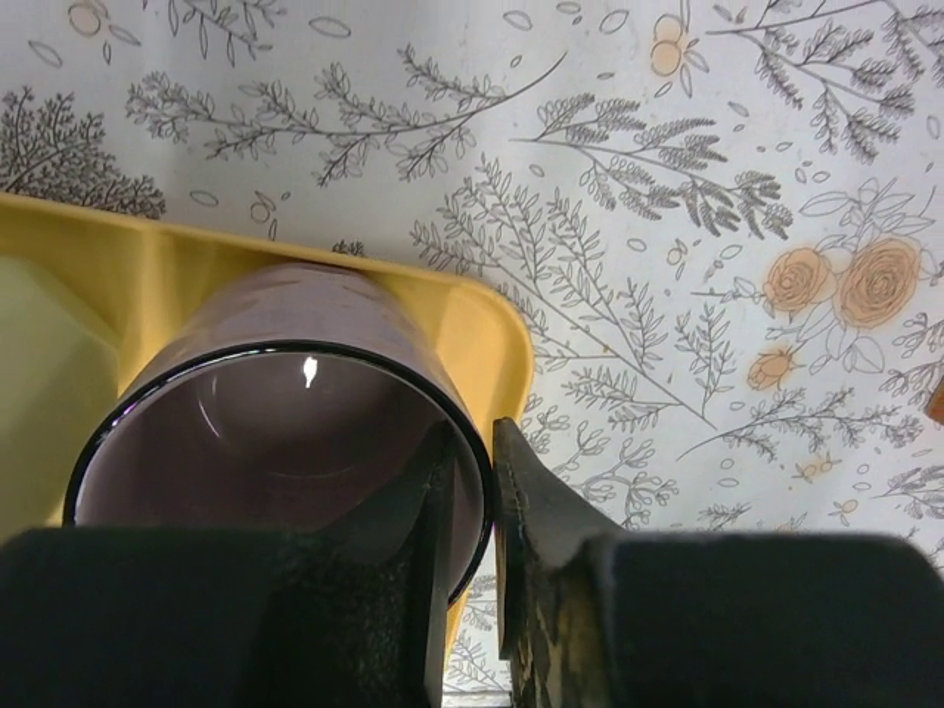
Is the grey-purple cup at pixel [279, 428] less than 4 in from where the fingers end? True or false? True.
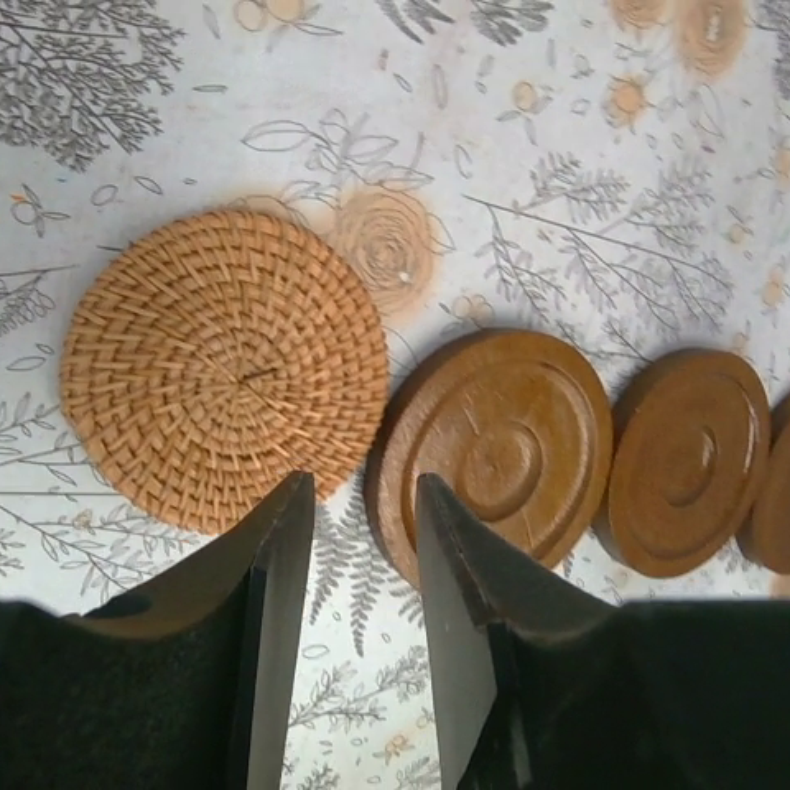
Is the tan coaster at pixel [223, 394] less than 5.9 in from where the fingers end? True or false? True.
